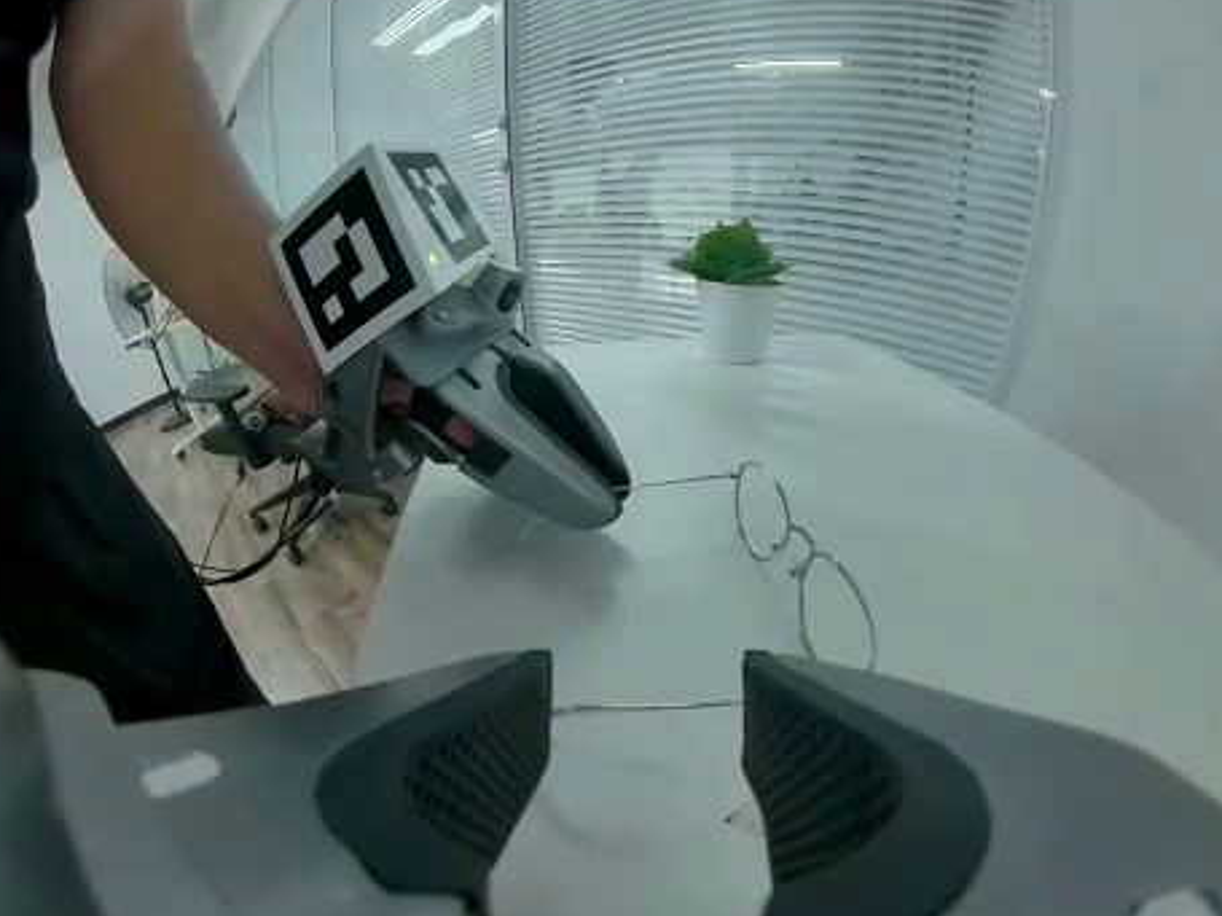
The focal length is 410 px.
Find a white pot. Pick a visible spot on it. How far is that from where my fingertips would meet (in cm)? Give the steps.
Where the fingertips would meet: at (620, 641), depth ≈ 10.7 cm
White pot: at (737, 318), depth ≈ 47.1 cm
Ahead = object depth - fingertip depth = 47.1 - 10.7 = 36.4 cm
Right of the fingertips ≈ 11.7 cm
Down from the fingertips ≈ -21.2 cm
Total distance = √(ahead² + right² + down²) = √(36.4² + 11.7² + (-21.2)²) = 43.7 cm
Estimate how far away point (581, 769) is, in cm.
12.5
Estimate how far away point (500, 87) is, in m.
0.787
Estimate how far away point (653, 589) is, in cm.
20.2
